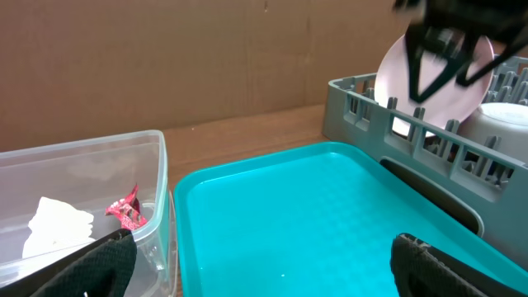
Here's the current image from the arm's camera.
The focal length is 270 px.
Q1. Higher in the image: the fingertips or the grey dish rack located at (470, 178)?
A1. In the image, the grey dish rack located at (470, 178) appears higher than the fingertips.

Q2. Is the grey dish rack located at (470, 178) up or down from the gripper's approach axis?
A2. To aim directly at the grey dish rack located at (470, 178), the end effector must shift, in its own frame, down.

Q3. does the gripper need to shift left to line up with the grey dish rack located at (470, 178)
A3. Nope.

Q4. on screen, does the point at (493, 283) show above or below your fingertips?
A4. The point at (493, 283) appears below the fingertips in the camera image.

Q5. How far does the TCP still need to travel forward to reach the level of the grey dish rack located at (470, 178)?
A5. The fingertips would draw even with the grey dish rack located at (470, 178) after a forward move of 178 mm.

